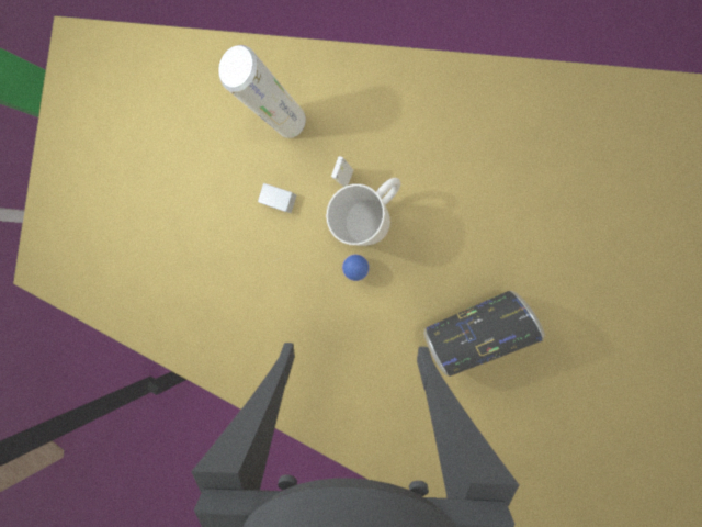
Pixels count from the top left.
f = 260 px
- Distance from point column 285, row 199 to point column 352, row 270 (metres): 0.164
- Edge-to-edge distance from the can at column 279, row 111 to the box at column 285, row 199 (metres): 0.083
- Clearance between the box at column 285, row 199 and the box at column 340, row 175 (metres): 0.081
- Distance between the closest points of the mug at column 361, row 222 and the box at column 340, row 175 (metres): 0.027
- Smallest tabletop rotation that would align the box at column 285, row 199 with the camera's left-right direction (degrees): 20
